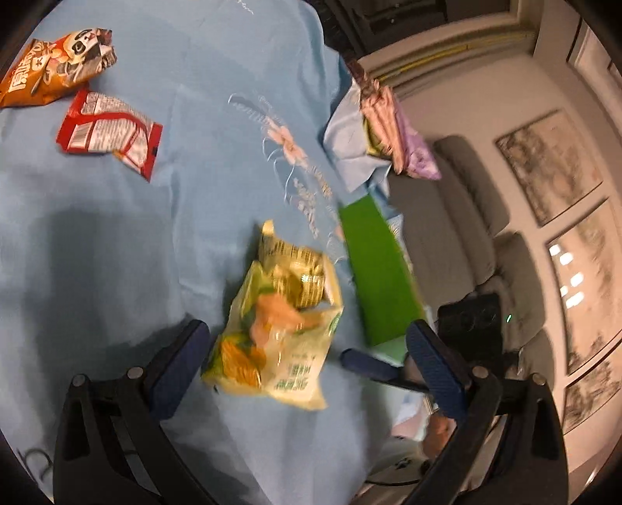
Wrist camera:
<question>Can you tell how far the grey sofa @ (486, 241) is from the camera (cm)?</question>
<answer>89.6</answer>
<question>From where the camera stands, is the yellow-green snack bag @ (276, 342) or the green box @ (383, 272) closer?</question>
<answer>yellow-green snack bag</answer>
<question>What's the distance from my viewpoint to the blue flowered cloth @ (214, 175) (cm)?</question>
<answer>18.4</answer>
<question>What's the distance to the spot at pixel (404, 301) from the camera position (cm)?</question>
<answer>27.8</answer>
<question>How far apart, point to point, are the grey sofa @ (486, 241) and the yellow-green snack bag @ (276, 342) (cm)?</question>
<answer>114.6</answer>
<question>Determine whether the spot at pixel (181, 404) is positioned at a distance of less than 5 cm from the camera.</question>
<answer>no</answer>
